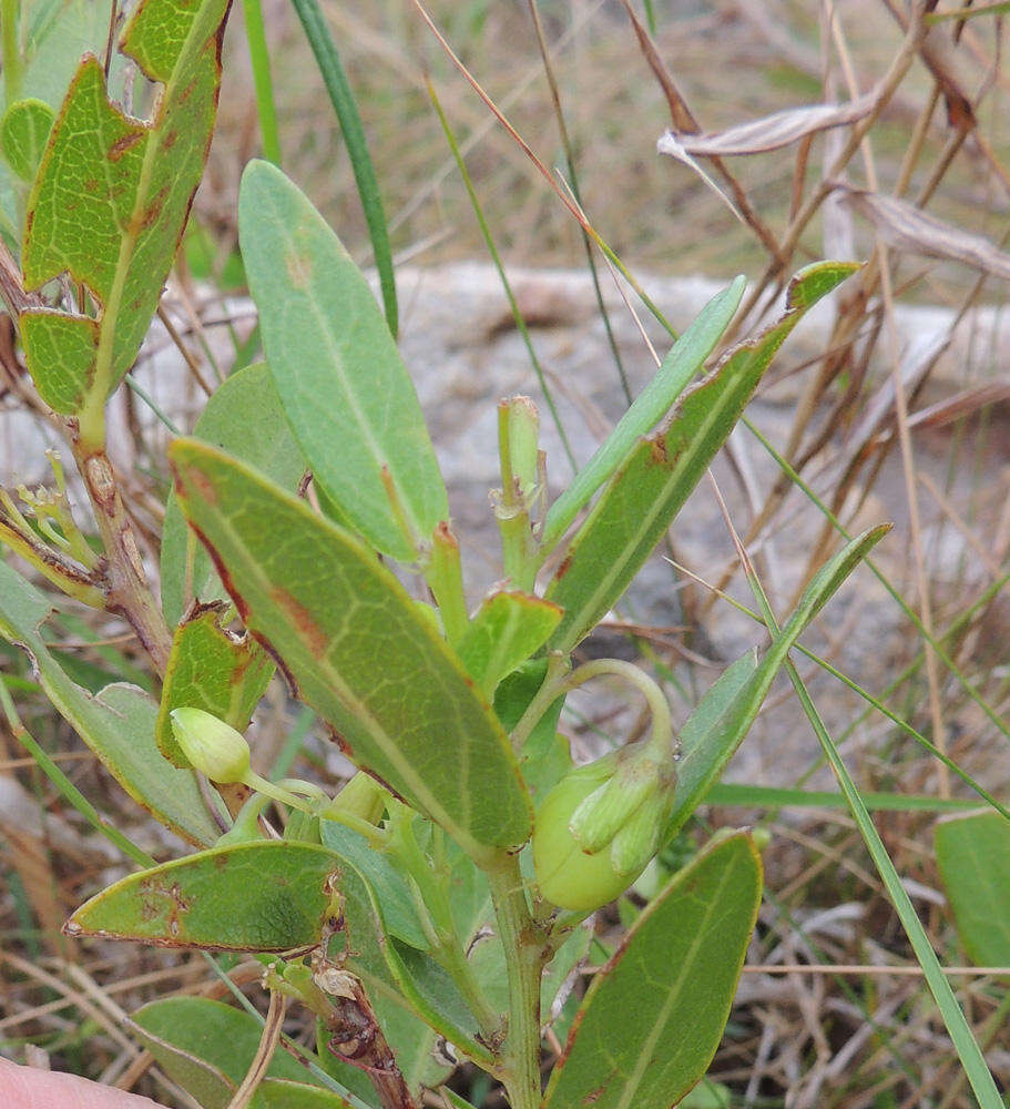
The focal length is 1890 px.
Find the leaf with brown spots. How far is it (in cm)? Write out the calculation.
Position in the image: (356, 649)
Opposite edges: (180, 439), (522, 842)
Span in pixels = √((522 - 180)² + (842 - 439)²) = 529 px
Real span ≈ 4.3 cm
Depth = focal length · real span / span in pixels = 1890 · 4.3 / 529 = 15.4 cm
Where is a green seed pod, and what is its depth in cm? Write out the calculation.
Position in the image: (602, 822)
Opposite edges: (549, 899), (653, 753)
Span in pixels = √((653 - 549)² + (899 - 753)²) = 179 px
Real span ≈ 1.6 cm
Depth = focal length · real span / span in pixels = 1890 · 1.6 / 179 = 16.9 cm
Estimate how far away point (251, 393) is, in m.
0.212
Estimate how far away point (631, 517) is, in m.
0.176
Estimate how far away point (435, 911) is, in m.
0.183
